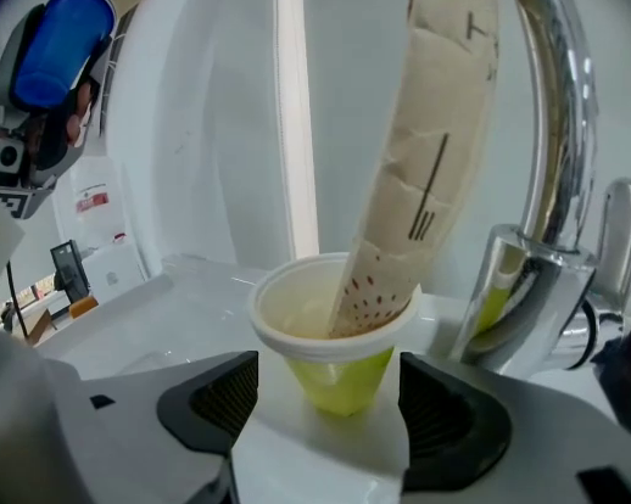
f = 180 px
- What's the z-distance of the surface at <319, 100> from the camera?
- 26.6 centimetres
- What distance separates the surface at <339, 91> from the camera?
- 24.6 centimetres
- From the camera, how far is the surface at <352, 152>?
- 27.0 centimetres
